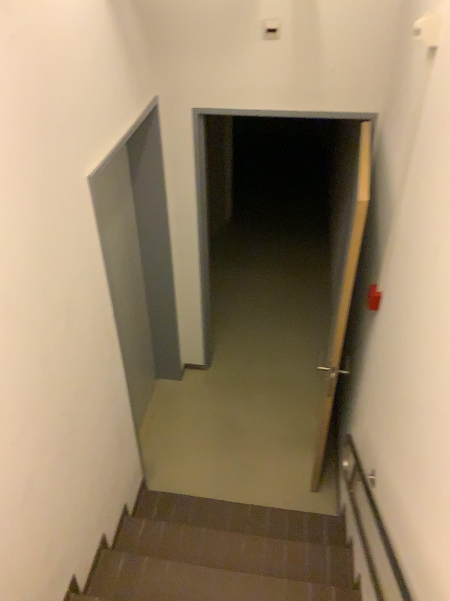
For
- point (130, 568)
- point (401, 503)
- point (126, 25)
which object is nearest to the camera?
point (401, 503)

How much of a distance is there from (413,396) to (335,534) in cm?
148

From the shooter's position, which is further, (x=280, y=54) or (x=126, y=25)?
(x=280, y=54)

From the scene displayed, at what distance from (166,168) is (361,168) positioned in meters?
1.23

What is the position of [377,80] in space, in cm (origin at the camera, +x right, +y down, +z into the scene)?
(78, -112, 257)

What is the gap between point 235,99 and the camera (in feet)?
8.86

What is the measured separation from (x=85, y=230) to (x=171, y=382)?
2.18 m

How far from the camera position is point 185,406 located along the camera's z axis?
374cm

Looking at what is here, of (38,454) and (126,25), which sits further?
(126,25)

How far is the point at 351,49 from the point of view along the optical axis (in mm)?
2512

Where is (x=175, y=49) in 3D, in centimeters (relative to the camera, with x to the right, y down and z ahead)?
(-25, -129, 259)

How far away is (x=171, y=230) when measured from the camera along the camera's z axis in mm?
3201

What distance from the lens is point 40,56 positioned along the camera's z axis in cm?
147

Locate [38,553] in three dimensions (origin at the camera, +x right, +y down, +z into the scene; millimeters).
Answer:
(-628, 850, 1718)

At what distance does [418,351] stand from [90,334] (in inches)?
48.6

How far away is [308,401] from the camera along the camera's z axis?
376 cm

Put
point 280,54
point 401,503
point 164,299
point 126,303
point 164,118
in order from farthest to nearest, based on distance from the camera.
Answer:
point 164,299 > point 126,303 > point 164,118 > point 280,54 > point 401,503

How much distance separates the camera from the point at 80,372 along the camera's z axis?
197 centimetres

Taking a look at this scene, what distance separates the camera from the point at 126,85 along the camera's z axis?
2224mm

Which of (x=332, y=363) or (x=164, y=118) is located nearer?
(x=332, y=363)

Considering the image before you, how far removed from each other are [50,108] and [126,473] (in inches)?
75.3

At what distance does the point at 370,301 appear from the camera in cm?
253

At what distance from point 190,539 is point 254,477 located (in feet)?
2.56
